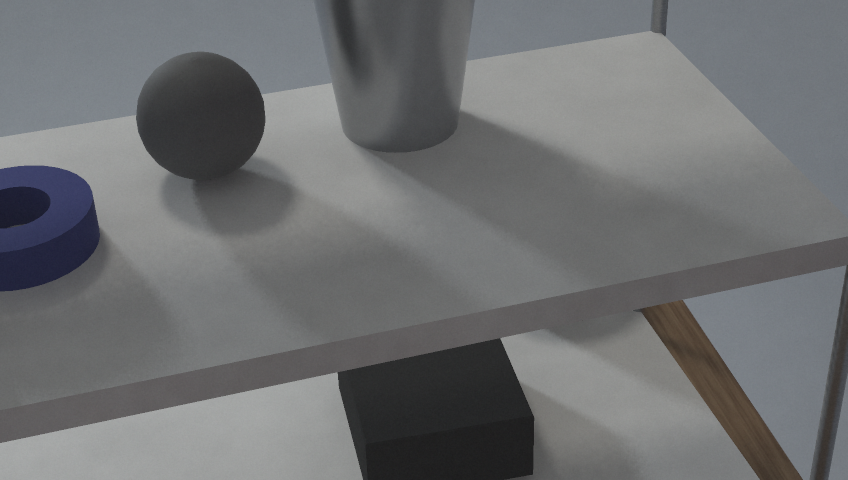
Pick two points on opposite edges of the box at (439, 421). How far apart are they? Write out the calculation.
Actual span ≈ 9.2 cm
Edges: (353, 440), (527, 403)
Span in pixels = √((527 − 353)² + (440 − 403)²) = 178 px
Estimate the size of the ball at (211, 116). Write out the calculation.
Actual span ≈ 5.5 cm
Edges: (136, 116), (264, 116)
Span in pixels = 264 − 136 = 128 px
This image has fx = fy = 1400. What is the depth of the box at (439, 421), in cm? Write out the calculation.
Distance from the camera = focal length × actual span / span in pixels = 1400 × 9.2 / 178 = 72.4 cm
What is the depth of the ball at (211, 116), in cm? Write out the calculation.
Distance from the camera = focal length × actual span / span in pixels = 1400 × 5.5 / 128 = 60.2 cm
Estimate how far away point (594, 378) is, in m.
0.80
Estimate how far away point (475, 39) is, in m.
2.65
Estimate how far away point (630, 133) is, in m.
0.66
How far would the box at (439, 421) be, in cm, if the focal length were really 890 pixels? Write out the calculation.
Distance from the camera = focal length × actual span / span in pixels = 890 × 9.2 / 178 = 46.0 cm
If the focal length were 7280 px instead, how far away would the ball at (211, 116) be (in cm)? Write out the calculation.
Distance from the camera = focal length × actual span / span in pixels = 7280 × 5.5 / 128 = 312.8 cm
